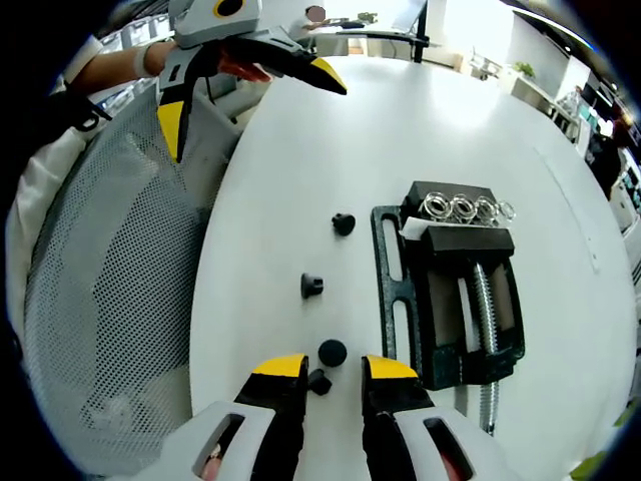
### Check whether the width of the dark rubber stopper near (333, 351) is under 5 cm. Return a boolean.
true

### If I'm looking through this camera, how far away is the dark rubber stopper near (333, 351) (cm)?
12.8 cm

